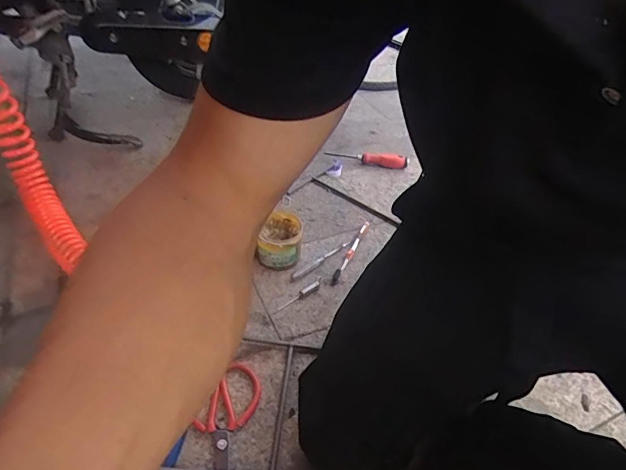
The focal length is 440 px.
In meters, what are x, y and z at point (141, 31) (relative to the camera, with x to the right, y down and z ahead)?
(-0.424, -0.503, 1.093)

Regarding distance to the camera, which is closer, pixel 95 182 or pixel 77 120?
pixel 95 182

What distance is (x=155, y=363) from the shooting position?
18.5 cm

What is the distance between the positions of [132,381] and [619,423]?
718mm

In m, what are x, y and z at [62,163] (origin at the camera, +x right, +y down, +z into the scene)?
(-0.546, -0.156, 0.961)

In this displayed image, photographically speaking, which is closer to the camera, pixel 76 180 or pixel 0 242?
pixel 0 242

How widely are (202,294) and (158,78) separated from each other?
1106 millimetres

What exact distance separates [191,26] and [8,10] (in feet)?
1.315

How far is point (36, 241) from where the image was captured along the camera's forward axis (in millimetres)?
804

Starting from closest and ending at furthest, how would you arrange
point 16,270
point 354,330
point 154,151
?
1. point 354,330
2. point 16,270
3. point 154,151

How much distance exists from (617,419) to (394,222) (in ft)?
1.653

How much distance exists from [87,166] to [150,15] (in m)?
0.393

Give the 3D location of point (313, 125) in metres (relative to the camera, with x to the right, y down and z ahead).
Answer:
(0.000, -0.061, 0.245)

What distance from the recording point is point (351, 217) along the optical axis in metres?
0.927

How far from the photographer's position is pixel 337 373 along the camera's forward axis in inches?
20.50

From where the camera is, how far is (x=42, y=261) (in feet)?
2.511

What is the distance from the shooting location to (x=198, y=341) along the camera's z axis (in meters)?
0.208

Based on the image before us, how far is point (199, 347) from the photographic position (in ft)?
0.682

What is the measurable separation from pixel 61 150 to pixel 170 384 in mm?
988

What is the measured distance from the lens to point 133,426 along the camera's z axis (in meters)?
0.168

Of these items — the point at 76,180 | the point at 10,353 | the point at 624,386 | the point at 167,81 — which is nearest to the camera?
the point at 624,386

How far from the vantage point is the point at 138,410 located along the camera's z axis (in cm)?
17.2

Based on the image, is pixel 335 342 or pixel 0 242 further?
pixel 0 242
